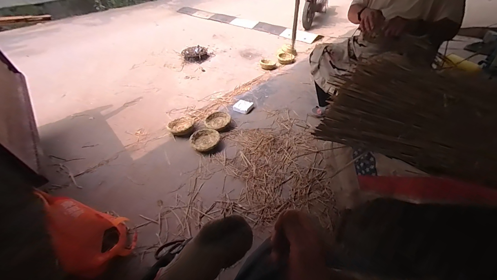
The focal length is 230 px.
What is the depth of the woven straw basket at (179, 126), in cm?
161.8
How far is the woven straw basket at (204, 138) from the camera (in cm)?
148.1
